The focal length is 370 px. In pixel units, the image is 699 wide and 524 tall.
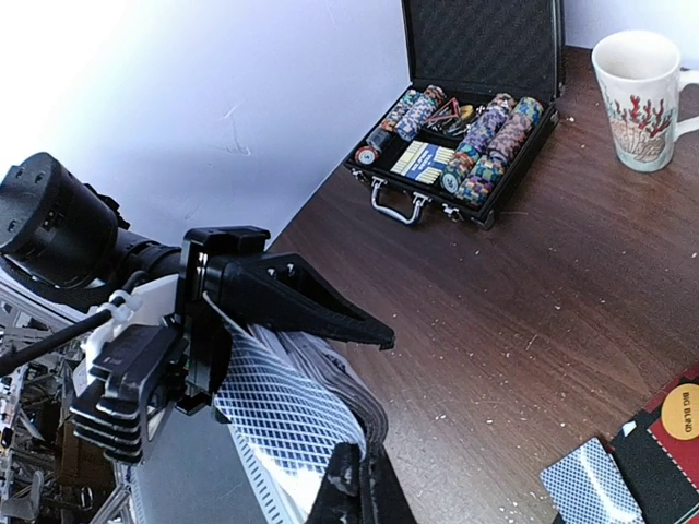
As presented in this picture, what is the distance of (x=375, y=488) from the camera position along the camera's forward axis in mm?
67

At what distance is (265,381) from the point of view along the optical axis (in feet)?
0.471

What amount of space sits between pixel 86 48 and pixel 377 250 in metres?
0.583

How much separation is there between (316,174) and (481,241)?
428 millimetres

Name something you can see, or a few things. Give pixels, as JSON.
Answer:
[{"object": "open black case", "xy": [458, 131]}]

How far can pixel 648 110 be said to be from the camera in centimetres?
25.4

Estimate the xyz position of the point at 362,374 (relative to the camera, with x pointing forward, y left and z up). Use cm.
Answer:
(43.6, -0.9, -14.1)

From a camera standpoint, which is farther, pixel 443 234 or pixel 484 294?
pixel 443 234

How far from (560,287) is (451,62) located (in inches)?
16.12

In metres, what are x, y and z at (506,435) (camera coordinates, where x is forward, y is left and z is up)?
(0.304, -0.143, -0.167)

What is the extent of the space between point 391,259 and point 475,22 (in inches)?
15.14

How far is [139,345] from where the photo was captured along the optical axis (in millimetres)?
110

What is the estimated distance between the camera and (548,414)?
0.289 meters

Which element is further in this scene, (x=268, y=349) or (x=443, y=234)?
(x=443, y=234)

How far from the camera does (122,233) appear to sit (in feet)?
0.666

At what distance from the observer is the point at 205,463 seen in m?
0.509

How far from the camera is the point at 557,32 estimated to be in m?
0.368
